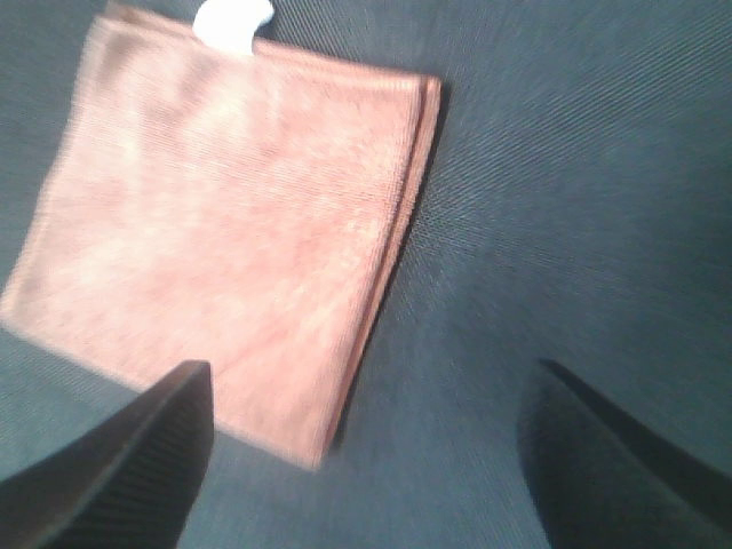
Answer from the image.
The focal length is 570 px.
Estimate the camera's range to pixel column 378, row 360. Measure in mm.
The camera is separated from pixel column 378, row 360 by 245 mm.
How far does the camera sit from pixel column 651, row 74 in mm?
Seen from the camera, pixel column 651, row 74 lies at a depth of 220 mm.
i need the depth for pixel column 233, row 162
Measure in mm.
The depth of pixel column 233, row 162 is 256 mm.
